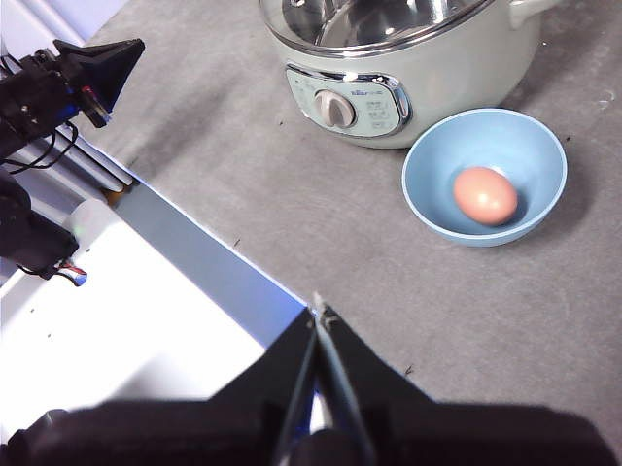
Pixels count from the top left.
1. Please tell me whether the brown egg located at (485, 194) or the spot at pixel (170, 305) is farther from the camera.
The spot at pixel (170, 305).
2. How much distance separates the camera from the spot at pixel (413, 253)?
390 millimeters.
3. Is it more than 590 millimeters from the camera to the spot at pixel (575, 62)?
No.
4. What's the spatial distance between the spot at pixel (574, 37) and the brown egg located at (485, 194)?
218 millimeters.
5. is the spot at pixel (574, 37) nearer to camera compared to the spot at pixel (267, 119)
Yes.
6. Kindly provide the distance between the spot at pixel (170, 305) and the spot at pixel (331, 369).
394 millimeters.
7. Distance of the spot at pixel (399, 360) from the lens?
352 millimeters.
